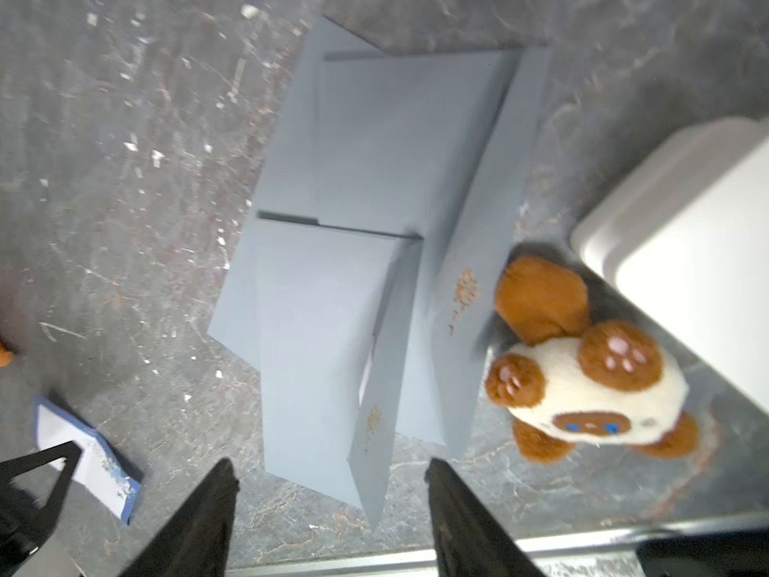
**To move the panda toy off the picture by the shortest route, should it be slid left or right?**
Right

**Seen from the camera, to align the gripper with the panda toy, should I move the panda toy right or left?**
Left

**To push the white box at pixel column 716, row 249 off the farther of the photo's left and right edges, which side of it do I poke, left or right?**
Right

